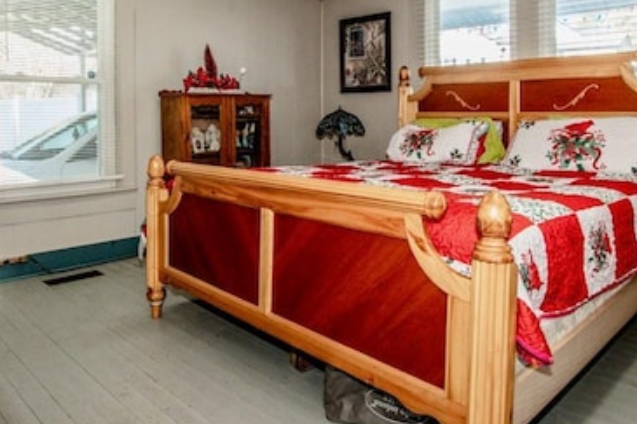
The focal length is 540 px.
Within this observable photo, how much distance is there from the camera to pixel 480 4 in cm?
429

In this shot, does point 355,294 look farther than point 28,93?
No

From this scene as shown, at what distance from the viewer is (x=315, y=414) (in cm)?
215

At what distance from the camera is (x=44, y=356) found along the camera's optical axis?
2632 millimetres

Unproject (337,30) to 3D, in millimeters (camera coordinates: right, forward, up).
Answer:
(199, 5399, 1875)

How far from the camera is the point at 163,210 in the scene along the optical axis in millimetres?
3069

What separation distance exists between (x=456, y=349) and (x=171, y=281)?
6.03 ft

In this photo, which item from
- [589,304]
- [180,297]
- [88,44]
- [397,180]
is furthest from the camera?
[88,44]

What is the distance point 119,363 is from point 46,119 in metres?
2.23

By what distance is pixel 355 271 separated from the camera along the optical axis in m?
1.96

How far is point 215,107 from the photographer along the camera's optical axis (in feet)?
14.6

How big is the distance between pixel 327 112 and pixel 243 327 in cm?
320

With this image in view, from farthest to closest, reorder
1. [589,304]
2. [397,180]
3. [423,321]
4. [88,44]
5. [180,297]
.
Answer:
[88,44] → [180,297] → [397,180] → [589,304] → [423,321]

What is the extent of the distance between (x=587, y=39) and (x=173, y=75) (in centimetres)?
325

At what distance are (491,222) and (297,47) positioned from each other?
4317 millimetres

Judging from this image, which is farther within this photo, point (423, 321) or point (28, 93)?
point (28, 93)

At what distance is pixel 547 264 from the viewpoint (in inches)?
69.8

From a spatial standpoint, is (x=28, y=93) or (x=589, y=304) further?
(x=28, y=93)

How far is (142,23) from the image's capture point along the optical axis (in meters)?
4.25

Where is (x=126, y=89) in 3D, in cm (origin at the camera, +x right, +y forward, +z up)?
(-152, 425, 98)

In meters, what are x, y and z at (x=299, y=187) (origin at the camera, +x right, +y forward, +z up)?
(-0.07, 2.11, 0.10)

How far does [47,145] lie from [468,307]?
349 centimetres

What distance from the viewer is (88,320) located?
3087 mm
